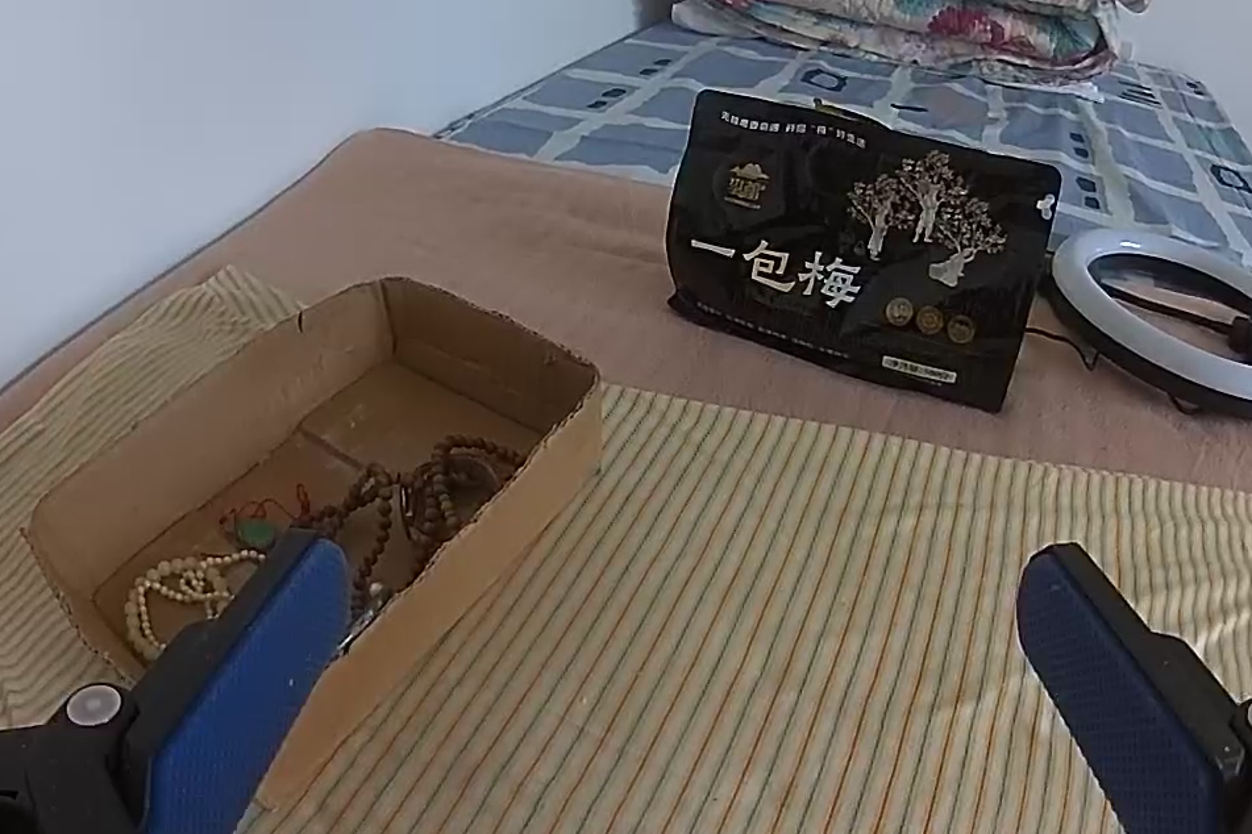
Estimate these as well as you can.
Where should a text box go to avoid covering the cardboard box at [394, 365], left or right?
Answer: right
Would rotating the camera to the left push the cardboard box at [394, 365] further from the centre of view?
Answer: no
